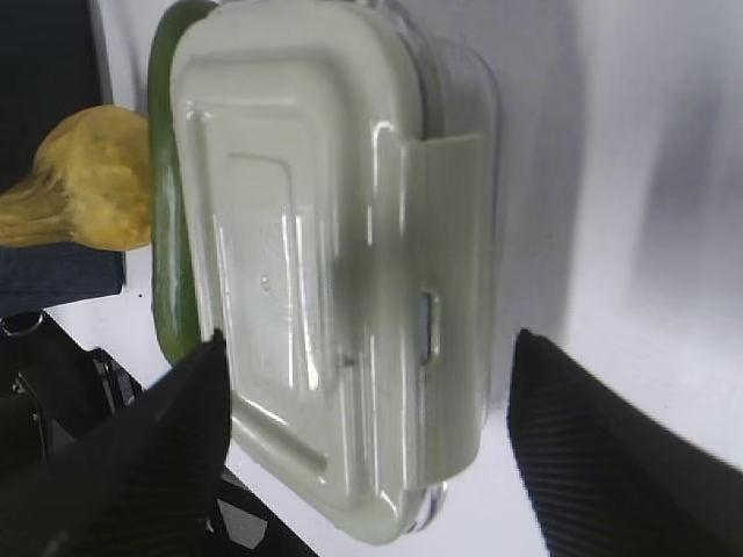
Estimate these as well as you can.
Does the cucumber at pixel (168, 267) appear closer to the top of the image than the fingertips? yes
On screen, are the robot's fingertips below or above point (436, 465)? above
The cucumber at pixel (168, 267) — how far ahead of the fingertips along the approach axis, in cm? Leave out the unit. 12.6
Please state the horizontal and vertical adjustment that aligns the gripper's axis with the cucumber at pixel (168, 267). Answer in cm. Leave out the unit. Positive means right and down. -8.4, 3.3
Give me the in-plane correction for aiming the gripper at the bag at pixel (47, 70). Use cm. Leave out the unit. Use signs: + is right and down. -18.1, -3.4
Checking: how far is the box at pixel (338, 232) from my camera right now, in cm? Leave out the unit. 12.6
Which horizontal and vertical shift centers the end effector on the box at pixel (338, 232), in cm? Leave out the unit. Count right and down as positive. -0.6, -2.6
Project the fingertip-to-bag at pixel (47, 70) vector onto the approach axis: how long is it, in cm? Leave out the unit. 25.2
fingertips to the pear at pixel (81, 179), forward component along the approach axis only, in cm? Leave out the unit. 16.5
